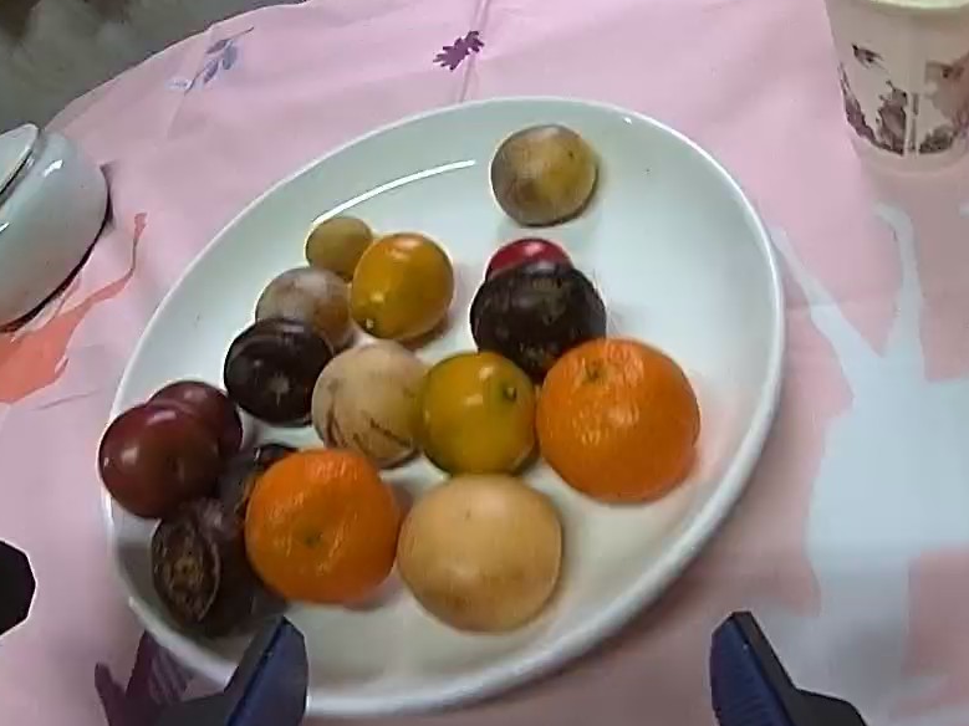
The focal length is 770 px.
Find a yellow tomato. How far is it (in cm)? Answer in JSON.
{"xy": [477, 410], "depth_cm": 21.7}
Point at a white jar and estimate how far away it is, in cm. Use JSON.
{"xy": [14, 225], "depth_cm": 37.7}
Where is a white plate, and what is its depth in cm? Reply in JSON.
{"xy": [671, 241], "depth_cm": 27.0}
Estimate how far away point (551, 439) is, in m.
0.21
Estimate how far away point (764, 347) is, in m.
0.21
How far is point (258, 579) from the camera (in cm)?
22.0
